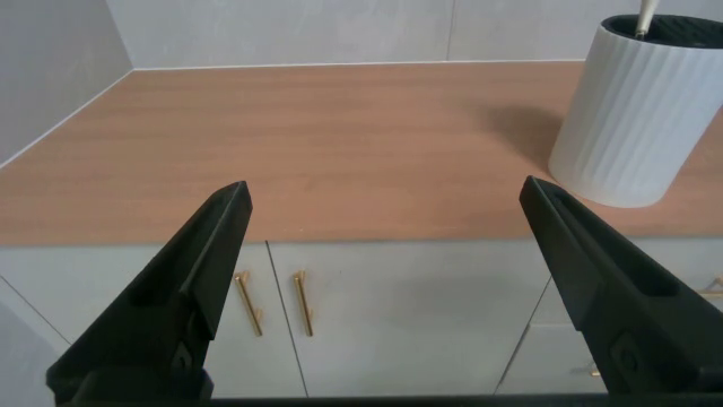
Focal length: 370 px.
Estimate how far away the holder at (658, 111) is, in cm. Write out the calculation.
Actual size ≈ 14.1 cm
Edge pixels: (578, 82), (705, 129)
Size in pixels = √((705 - 578)² + (129 - 82)²) = 135 px
Depth = focal length · actual size / size in pixels = 370 · 14.1 / 135 = 38.6 cm
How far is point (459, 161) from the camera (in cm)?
53.9
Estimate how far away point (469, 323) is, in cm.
59.4
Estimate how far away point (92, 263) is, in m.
0.46
